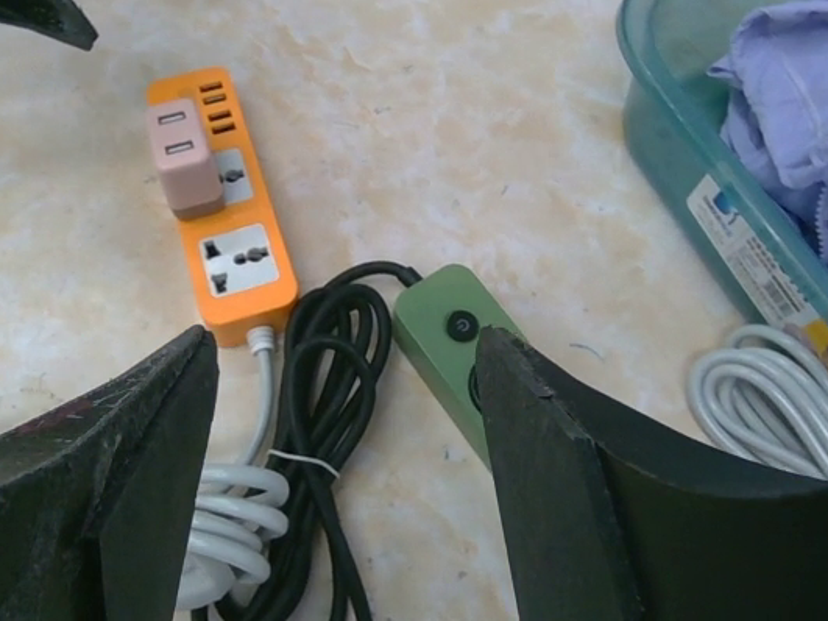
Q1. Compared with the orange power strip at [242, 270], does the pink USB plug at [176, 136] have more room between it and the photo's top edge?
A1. no

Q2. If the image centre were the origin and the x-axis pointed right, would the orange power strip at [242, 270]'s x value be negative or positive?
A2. negative

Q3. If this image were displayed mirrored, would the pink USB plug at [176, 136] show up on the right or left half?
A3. right

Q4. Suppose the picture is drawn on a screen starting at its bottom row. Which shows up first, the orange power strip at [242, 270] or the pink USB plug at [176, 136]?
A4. the orange power strip

